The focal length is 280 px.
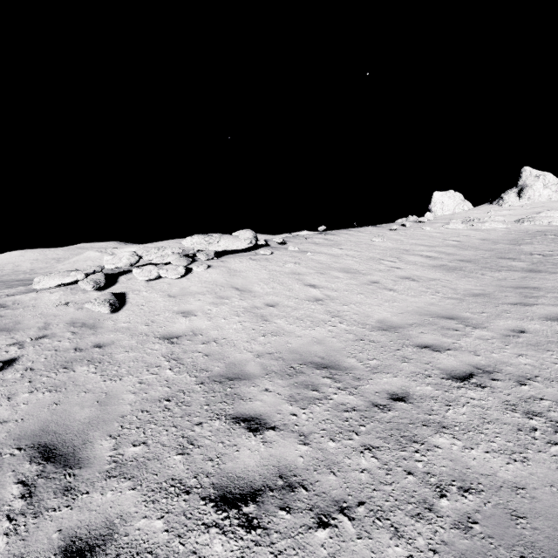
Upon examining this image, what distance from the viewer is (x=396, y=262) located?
39.1 feet

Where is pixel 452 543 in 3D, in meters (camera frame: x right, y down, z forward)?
(1.55, 2.36, 2.49)

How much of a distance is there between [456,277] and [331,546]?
1029cm

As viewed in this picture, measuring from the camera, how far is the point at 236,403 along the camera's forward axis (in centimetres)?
429

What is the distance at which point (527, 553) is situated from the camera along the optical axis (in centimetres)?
238

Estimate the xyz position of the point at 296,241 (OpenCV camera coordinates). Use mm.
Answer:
(979, -2183, 16062)

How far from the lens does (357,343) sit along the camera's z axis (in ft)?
20.2

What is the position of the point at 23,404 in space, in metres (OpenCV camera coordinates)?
(-3.84, 1.88, 4.19)

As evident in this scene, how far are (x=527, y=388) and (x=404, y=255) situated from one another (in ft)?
30.2

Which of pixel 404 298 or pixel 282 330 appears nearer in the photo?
pixel 282 330

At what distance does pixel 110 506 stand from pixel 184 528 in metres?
0.82

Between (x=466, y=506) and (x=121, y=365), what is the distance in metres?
5.46

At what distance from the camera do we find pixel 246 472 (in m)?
3.14

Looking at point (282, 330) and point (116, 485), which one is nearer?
point (116, 485)

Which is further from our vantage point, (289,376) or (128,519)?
(289,376)

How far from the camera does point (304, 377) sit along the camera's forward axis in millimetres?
4996

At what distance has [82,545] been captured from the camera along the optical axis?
2.45m

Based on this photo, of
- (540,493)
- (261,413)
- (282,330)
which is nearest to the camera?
(540,493)

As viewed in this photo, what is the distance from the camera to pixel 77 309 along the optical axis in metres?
7.69

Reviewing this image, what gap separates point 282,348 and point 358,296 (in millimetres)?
3738

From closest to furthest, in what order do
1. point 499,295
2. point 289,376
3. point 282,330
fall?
point 289,376
point 282,330
point 499,295

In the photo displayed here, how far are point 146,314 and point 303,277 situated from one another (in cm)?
522

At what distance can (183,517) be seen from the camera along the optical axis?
8.78ft
